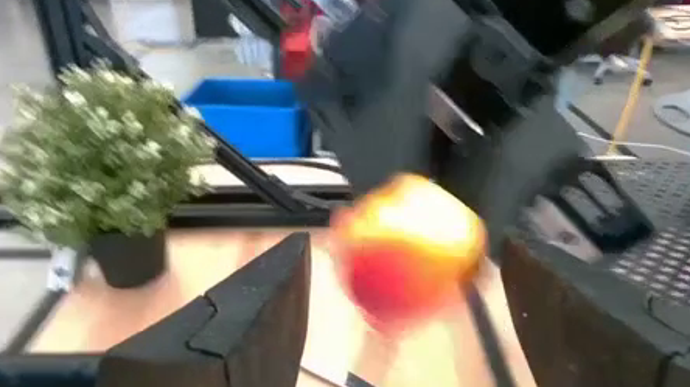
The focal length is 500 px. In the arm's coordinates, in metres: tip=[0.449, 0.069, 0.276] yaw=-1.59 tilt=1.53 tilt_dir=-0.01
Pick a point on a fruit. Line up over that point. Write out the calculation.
Fruit: pixel (411, 244)
Spot straight below the gripper: (404, 251)
Offset right in the picture ≈ 0.000 m
Offset up in the picture ≈ -0.007 m
Picture right, in the arm's axes = (cos(yaw), sin(yaw)) = (cos(-1.59), sin(-1.59)) = (-0.019, -1.000)
Picture up, in the arm's axes = (-sin(yaw), cos(yaw)) = (1.000, -0.019)
Move = offset right × picture right + offset up × picture up = 0.000 × (-0.019, -1.000) + (-0.007) × (1.000, -0.019) = (-0.007, 0.000) m
New position = tip + move = (0.449, 0.069) + (-0.007, 0.000) = (0.442, 0.069) m
Distance to move = √((-0.007)² + 0.000²) = 0.007 m
Already lined up (within 0.02 m)? 0.007 < 0.02, so yes
